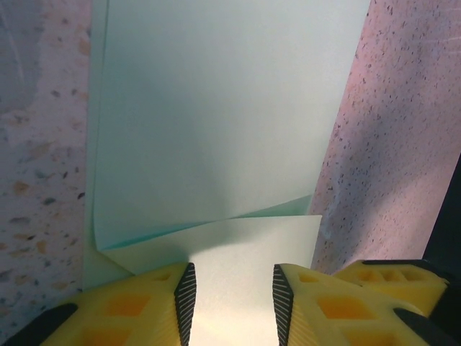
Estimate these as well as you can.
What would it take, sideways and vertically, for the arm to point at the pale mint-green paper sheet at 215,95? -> 0.6 cm left, then 5.6 cm up
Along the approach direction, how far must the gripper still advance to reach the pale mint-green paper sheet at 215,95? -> 1.3 cm
